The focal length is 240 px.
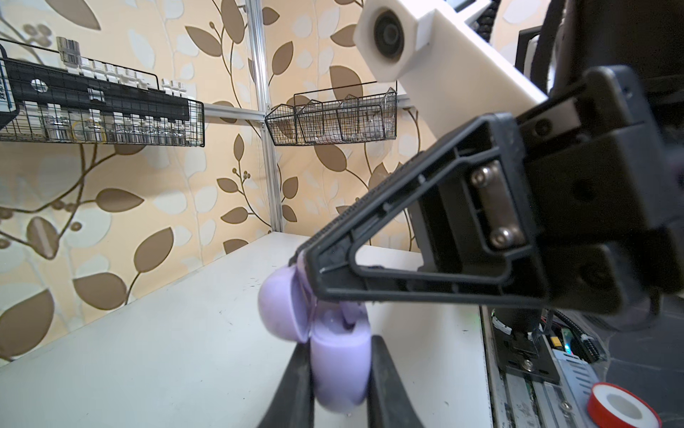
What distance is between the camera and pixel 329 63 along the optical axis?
0.75m

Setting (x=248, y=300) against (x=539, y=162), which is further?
(x=248, y=300)

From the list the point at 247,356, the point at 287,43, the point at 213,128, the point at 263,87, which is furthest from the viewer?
the point at 263,87

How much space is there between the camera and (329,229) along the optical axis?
0.255 ft

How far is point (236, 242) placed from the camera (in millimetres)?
818

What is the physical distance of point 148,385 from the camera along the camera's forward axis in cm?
33.9

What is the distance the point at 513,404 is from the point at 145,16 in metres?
0.95

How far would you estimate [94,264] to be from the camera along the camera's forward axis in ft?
1.63

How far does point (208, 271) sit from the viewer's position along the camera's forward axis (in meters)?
0.65

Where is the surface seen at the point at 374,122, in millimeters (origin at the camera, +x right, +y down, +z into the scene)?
(93, -241, 675)

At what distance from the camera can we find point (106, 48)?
1.607 feet

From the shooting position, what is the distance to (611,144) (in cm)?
7.5

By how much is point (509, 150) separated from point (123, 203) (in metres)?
0.71

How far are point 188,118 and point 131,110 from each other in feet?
0.32

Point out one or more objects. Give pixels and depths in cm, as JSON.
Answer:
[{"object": "lilac charging case", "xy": [341, 373], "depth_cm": 6.9}]

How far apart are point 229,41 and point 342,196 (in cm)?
57.9

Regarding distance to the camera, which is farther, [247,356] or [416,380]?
[247,356]

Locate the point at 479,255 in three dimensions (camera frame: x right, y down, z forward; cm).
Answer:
(5.4, 1.5, 9.3)
